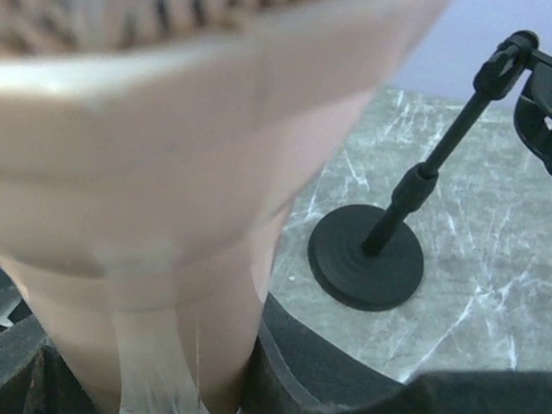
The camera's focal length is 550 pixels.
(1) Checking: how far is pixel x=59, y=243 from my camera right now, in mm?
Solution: That's 53 mm.
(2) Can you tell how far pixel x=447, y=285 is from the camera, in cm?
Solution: Roughly 56.0 cm from the viewpoint.
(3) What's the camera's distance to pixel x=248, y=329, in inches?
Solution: Depth: 3.6 in.
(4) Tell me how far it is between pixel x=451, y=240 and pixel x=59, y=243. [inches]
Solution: It's about 22.4 in.
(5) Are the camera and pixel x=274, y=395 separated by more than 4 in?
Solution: Nope.
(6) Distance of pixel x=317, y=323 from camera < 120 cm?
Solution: Yep.
